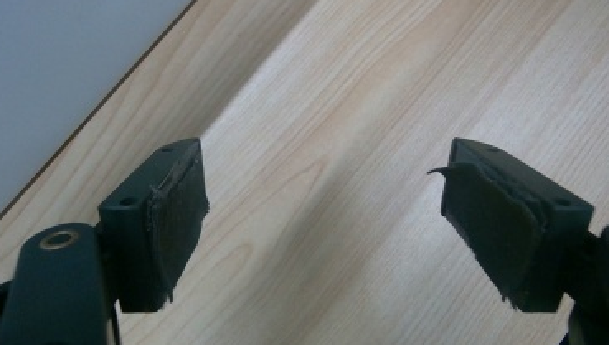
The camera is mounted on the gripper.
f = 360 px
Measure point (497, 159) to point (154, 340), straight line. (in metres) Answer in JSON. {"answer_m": 0.145}
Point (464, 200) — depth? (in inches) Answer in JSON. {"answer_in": 3.9}
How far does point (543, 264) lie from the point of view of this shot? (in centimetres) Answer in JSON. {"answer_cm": 7.3}
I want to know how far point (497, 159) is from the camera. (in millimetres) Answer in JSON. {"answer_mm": 91}
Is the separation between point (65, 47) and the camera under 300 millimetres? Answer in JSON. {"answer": true}
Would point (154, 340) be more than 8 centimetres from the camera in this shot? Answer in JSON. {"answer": true}
